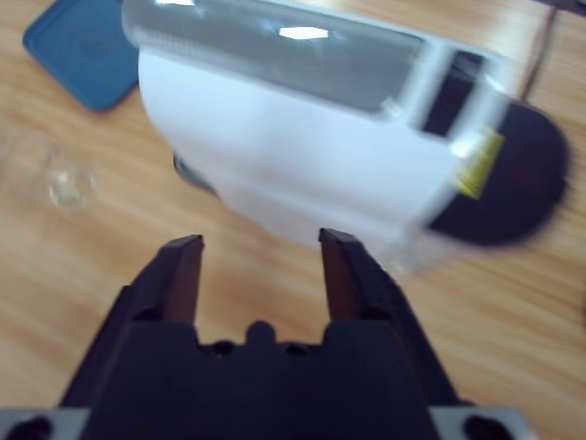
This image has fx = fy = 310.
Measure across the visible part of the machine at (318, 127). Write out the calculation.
True span ≈ 26.0 cm
Opposite edges: (140, 81), (565, 192)
Span in the image = √((565 − 140)² + (192 − 81)²) = 439 px
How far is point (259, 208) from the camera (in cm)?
29.1
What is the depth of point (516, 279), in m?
0.322
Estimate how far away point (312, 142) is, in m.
0.163
